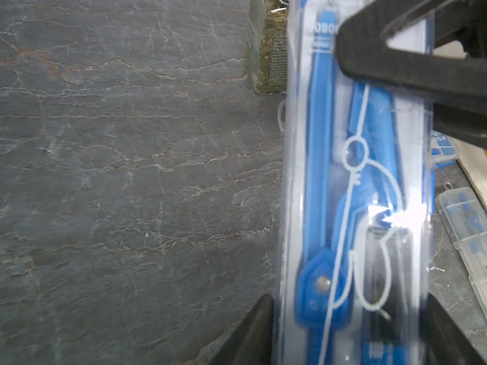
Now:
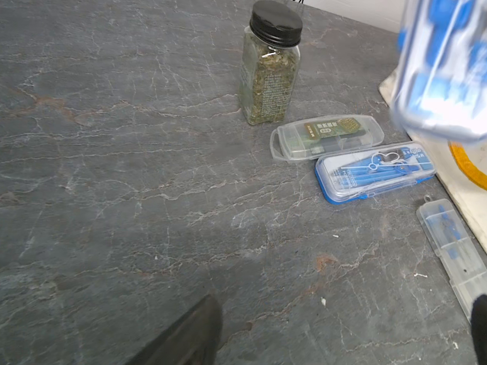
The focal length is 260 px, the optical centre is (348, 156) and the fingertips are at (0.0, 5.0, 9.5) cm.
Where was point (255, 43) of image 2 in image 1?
out of view
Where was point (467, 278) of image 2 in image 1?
out of view
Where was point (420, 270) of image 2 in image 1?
[436, 263]
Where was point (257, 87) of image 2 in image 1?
[265, 49]
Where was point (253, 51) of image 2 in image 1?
[261, 5]
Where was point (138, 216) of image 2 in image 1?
[128, 187]
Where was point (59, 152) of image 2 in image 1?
[41, 110]
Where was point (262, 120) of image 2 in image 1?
[269, 89]
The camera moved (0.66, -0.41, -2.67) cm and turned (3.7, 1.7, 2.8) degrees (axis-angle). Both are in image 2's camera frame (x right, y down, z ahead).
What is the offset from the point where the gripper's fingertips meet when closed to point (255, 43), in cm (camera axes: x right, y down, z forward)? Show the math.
In image 1: out of view, so can't triangulate
Depth: about 21.6 cm
Right of the camera: about -7.7 cm
Down from the camera: about -8.8 cm
Offset = (right, down, depth) - fingertips = (-7.7, -8.8, 21.6) - (0.0, 5.0, 9.5) = (-7.7, -13.8, 12.1) cm
Between the fingers? no
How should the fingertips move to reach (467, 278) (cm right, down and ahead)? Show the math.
In image 1: out of view, so can't triangulate
Depth: about 25.6 cm
Right of the camera: about 11.8 cm
Down from the camera: about 11.3 cm
Offset = (right, down, depth) - fingertips = (11.8, 11.3, 25.6) - (0.0, 5.0, 9.5) = (11.8, 6.3, 16.1) cm
Between the fingers? no
